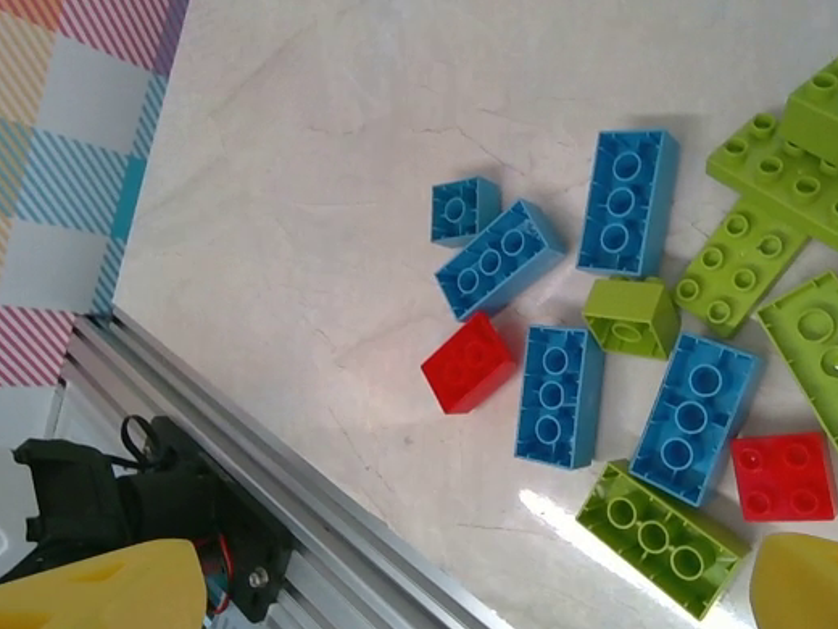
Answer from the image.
If the camera swivels sideways, in which direction, left or right, is the red lego at (785,474) lost before it is ever centred?
Answer: left
Which edge of the image, right or left, is the gripper closer to than the lime green brick at (677,547) is?
Answer: left
